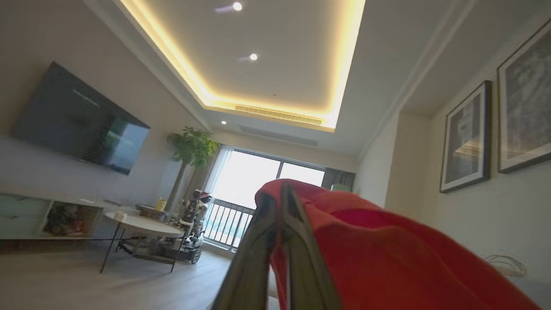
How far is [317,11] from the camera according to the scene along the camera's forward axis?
4.623ft

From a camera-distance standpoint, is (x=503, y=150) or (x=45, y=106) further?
(x=45, y=106)

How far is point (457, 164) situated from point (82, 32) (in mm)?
2940

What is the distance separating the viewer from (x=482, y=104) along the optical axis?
107.5 cm

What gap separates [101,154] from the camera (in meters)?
2.06

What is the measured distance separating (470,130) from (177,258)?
293.5 cm

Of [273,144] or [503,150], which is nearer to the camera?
[503,150]

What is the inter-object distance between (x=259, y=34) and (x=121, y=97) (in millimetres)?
1607

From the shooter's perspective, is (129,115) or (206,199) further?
(206,199)

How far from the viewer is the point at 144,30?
1896 millimetres

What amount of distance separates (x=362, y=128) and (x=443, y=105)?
90.2cm

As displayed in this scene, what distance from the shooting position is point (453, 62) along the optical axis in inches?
49.67

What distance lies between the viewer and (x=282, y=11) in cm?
145.1

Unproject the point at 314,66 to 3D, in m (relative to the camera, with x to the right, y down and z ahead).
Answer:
(0.335, -0.757, 1.847)

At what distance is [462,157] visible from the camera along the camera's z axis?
115.9cm

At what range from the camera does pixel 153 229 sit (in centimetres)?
204.2

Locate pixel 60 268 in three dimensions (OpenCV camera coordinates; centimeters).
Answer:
(-171.5, 91.1, 159.4)
